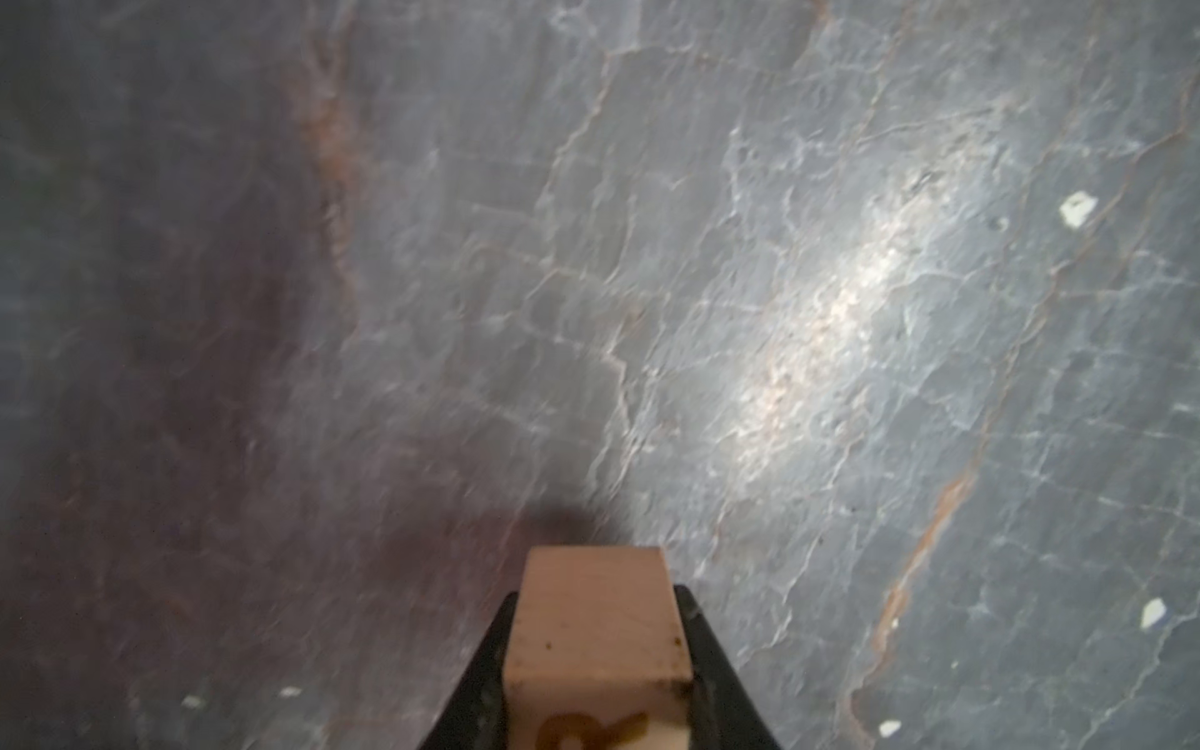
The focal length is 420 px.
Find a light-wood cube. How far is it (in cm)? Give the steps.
Location: (597, 662)
Edges: (508, 648), (687, 648)
Span in pixels = 687 − 508 = 179 px
Physical span ≈ 3.0 cm
Depth = focal length × physical span ÷ span in pixels = 420 × 3.0 ÷ 179 = 7.0 cm
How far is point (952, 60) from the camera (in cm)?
8.7
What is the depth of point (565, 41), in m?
0.085
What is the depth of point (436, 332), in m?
0.099
